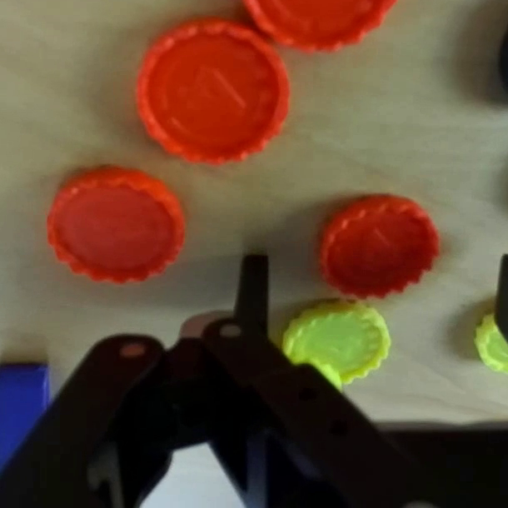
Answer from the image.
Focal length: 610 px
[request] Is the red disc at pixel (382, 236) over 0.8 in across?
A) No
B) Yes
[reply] B
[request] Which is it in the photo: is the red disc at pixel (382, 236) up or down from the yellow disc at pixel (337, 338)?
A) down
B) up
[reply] B
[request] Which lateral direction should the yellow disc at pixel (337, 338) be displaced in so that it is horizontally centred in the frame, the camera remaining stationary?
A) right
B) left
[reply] B
